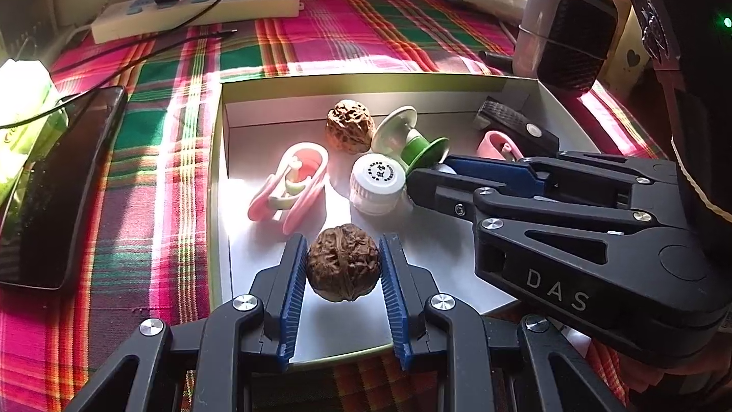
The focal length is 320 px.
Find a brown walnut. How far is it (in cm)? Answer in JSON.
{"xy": [342, 269], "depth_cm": 10.4}
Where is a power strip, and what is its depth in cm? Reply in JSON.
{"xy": [227, 10], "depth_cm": 29.8}
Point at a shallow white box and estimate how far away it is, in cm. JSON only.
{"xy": [261, 111], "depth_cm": 18.3}
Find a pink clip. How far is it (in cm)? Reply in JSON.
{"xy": [289, 187], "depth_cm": 14.8}
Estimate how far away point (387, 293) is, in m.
0.095
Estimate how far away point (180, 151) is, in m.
0.174
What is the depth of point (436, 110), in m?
0.219
